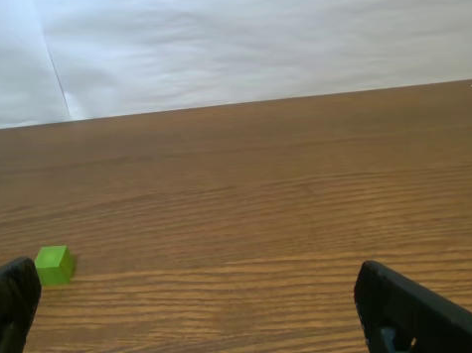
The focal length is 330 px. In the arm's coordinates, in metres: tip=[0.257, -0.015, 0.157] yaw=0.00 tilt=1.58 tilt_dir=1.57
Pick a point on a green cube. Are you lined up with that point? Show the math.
Green cube: pixel (55, 264)
Spot straight below the gripper: below the image
Error right in the image ≈ -0.153 m
Error up in the image ≈ 0.127 m
Image right, in the arm's axes = (cos(yaw), sin(yaw)) = (cos(0.00), sin(0.00)) = (1.000, 0.000)
Image up, in the arm's axes = (-sin(yaw), cos(yaw)) = (0.000, 1.000)
Move = error right × image right + error up × image up = -0.153 × (1.000, 0.000) + 0.127 × (0.000, 1.000) = (-0.153, 0.127) m
New position = tip + move = (0.257, -0.015) + (-0.153, 0.127) = (0.104, 0.112) m
Distance to move = √((-0.153)² + 0.127²) = 0.199 m
Lined up (within 0.02 m)? 0.199 ≥ 0.02, so no
